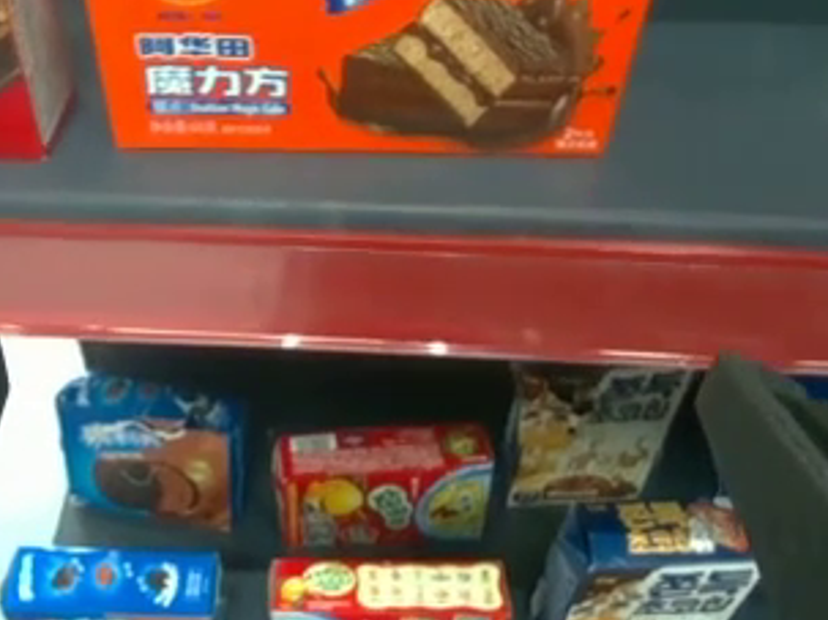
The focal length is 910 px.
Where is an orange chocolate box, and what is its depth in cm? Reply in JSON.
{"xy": [378, 34], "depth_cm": 27.6}
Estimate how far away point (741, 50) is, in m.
0.36
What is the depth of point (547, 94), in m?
0.29
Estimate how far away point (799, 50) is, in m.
0.36
